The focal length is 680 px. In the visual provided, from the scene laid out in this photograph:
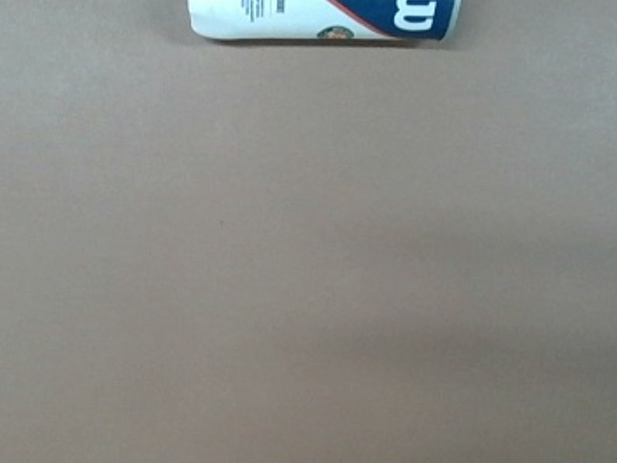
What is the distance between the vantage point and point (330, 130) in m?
0.63

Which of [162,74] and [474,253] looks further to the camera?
[474,253]

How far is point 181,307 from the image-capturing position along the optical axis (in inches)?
25.33

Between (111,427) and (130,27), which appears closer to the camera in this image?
(130,27)

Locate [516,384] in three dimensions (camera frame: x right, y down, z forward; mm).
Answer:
(205, 153, 675)

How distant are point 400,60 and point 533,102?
126mm

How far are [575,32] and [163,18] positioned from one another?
35.9 centimetres

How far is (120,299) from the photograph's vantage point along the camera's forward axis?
0.64 metres

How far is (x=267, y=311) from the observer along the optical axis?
64.9cm

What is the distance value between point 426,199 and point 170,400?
31.4cm

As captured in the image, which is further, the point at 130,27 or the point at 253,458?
the point at 253,458

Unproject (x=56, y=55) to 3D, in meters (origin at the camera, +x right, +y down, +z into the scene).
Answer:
(-0.223, -0.155, 0.606)

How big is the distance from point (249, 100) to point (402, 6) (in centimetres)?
15.3

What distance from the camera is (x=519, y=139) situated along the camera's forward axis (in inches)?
25.28

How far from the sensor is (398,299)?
2.150 ft

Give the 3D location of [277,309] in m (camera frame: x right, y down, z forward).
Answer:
(-0.030, 0.076, 0.649)

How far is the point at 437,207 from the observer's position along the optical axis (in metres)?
0.65

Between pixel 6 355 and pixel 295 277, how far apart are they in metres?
0.29

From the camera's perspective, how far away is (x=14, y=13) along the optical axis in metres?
0.60

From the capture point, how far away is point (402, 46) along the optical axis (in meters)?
0.62

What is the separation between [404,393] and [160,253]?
275 mm
